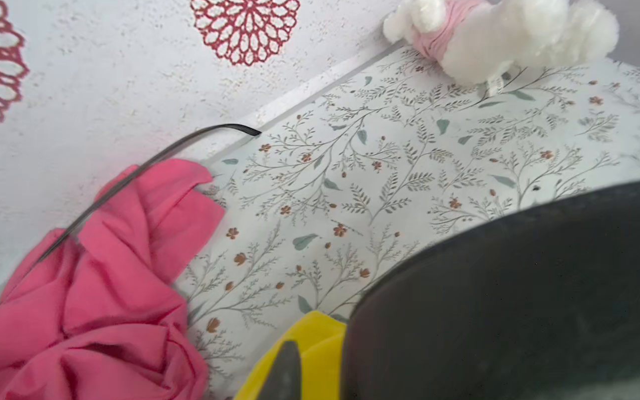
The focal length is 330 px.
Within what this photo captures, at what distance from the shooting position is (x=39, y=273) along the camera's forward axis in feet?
1.27

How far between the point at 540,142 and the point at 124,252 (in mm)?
515

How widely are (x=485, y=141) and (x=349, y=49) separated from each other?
290 mm

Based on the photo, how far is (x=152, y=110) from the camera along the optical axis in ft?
1.56

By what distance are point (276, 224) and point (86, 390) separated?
0.739 ft

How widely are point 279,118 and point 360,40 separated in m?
0.20

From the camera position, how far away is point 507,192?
0.39 meters

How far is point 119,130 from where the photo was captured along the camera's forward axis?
47.0 centimetres

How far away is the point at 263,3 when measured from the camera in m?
0.46

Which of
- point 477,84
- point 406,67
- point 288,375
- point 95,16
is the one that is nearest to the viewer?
point 288,375

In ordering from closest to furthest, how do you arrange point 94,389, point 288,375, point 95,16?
point 288,375
point 94,389
point 95,16

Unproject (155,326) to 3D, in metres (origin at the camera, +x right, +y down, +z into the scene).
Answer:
(-0.158, 0.113, 0.345)

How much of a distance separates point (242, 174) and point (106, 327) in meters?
0.23

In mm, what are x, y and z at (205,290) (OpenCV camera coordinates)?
(-131, 95, 402)

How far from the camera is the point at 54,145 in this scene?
441 mm

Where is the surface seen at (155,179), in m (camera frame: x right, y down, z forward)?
(-0.227, -0.029, 0.476)

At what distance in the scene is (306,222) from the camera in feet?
1.40

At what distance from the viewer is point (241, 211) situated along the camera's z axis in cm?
45.7

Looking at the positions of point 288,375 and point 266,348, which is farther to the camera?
point 266,348

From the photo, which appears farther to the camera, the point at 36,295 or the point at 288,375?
the point at 36,295

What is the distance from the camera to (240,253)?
421 mm

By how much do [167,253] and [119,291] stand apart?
0.201 ft

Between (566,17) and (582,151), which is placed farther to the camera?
(582,151)
